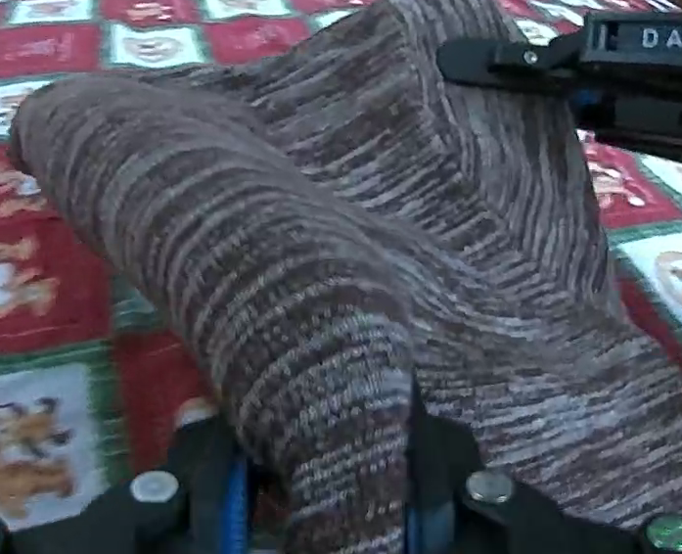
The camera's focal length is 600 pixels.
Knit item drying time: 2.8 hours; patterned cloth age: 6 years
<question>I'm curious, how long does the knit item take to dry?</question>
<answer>2.8 hours</answer>
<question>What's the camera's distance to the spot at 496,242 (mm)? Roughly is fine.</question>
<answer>about 189 mm</answer>
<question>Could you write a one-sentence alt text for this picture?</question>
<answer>Robot grippers hold a brown striped knit garment over a red, white and green patterned cloth.</answer>
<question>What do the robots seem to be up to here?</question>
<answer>Handling a garment, perhaps folding it</answer>
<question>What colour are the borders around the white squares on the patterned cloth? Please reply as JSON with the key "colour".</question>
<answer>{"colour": "green"}</answer>
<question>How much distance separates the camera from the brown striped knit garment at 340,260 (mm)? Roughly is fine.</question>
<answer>about 112 mm</answer>
